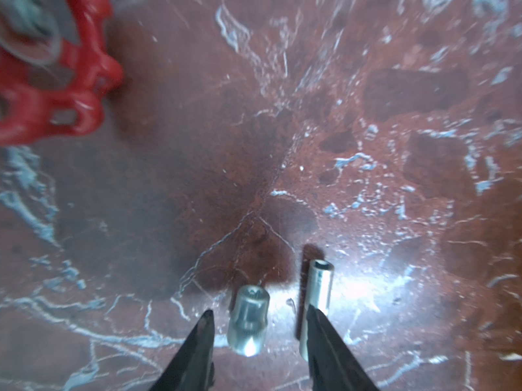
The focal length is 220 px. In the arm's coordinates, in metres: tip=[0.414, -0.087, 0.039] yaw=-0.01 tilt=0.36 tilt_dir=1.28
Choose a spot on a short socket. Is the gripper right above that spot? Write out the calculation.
Short socket: at (248, 315)
Where the gripper would land: (261, 314)
Gap right in the image ≈ -0.006 m
Gap up in the image ≈ 0.001 m
Image right, in the arm's axes = (cos(yaw), sin(yaw)) = (cos(-0.01), sin(-0.01)) = (1.000, -0.010)
Image up, in the arm's axes = (-sin(yaw), cos(yaw)) = (0.010, 1.000)
Move = gap right * image right + gap up * image up = -0.006 * (1.000, -0.010) + 0.001 * (0.010, 1.000) = (-0.006, 0.001) m
Target = tip + move = (0.414, -0.087) + (-0.006, 0.001) = (0.408, -0.086) m
Distance to move = sqrt((-0.006)^2 + 0.001^2) = 0.006 m
Lined up (within 0.02 m)? 0.006 < 0.02, so yes
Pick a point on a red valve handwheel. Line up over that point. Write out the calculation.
Red valve handwheel: at (96, 84)
Where the gripper would land: (261, 314)
Gap right in the image ≈ -0.059 m
Gap up in the image ≈ 0.089 m
Image right, in the arm's axes = (cos(yaw), sin(yaw)) = (cos(-0.01), sin(-0.01)) = (1.000, -0.010)
Image up, in the arm's axes = (-sin(yaw), cos(yaw)) = (0.010, 1.000)
Move = gap right * image right + gap up * image up = -0.059 * (1.000, -0.010) + 0.089 * (0.010, 1.000) = (-0.058, 0.090) m
Target = tip + move = (0.414, -0.087) + (-0.058, 0.090) = (0.356, 0.003) m
Distance to move = sqrt((-0.058)^2 + 0.090^2) = 0.107 m
Lined up already (within 0.02 m)? 0.107 >= 0.02, so no
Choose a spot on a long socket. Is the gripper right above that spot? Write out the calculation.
Long socket: at (320, 269)
Where the gripper would land: (261, 314)
Gap right in the image ≈ 0.028 m
Gap up in the image ≈ 0.017 m
Image right, in the arm's axes = (cos(yaw), sin(yaw)) = (cos(-0.01), sin(-0.01)) = (1.000, -0.010)
Image up, in the arm's axes = (-sin(yaw), cos(yaw)) = (0.010, 1.000)
Move = gap right * image right + gap up * image up = 0.028 * (1.000, -0.010) + 0.017 * (0.010, 1.000) = (0.028, 0.017) m
Target = tip + move = (0.414, -0.087) + (0.028, 0.017) = (0.442, -0.070) m
Distance to move = sqrt(0.028^2 + 0.017^2) = 0.033 m
Lined up (within 0.02 m)? 0.033 >= 0.02, so no
